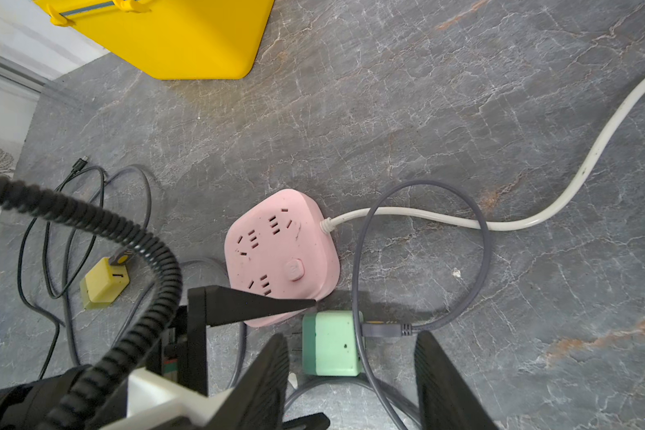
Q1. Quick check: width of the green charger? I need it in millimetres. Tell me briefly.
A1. The green charger: about 42 mm.

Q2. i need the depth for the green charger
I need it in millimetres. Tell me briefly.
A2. Roughly 206 mm.

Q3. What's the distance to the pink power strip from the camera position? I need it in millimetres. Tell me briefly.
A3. The pink power strip sits about 238 mm away.

